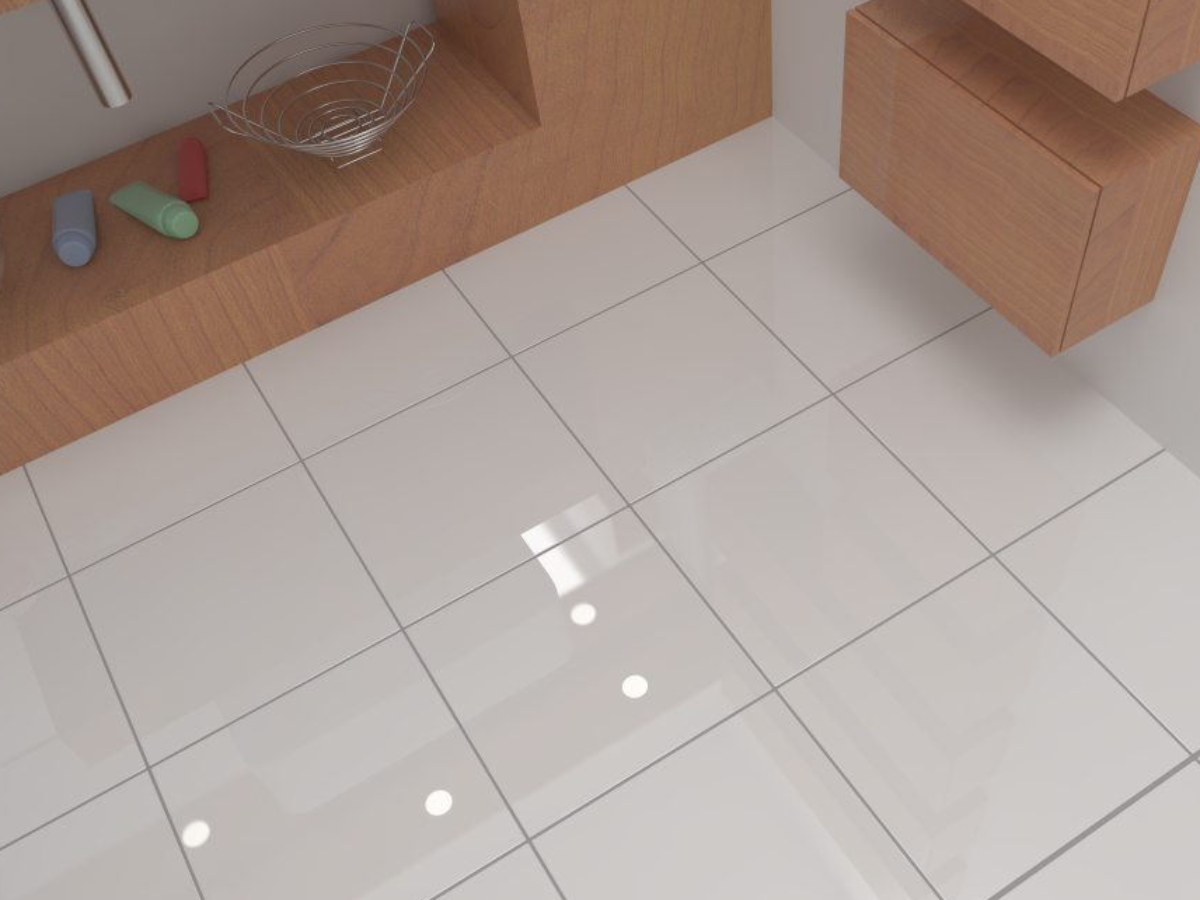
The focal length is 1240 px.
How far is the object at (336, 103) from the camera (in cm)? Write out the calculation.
Edge pixels: (211, 103), (412, 102)
True size ≈ 29.4 cm
Apparent size = √((412 - 211)² + (103 - 102)²) = 201 px
Distance from the camera = focal length · true size / apparent size = 1240 · 29.4 / 201 = 181.4 cm
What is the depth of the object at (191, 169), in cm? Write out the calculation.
Edge pixels: (190, 137), (193, 201)
True size ≈ 9.6 cm
Apparent size = √((193 - 190)² + (201 - 137)²) = 64 px
Distance from the camera = focal length · true size / apparent size = 1240 · 9.6 / 64 = 186.0 cm
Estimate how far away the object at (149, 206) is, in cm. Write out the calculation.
Edge pixels: (118, 190), (197, 229)
True size ≈ 12.8 cm
Apparent size = √((197 - 118)² + (229 - 190)²) = 88 px
Distance from the camera = focal length · true size / apparent size = 1240 · 12.8 / 88 = 180.4 cm
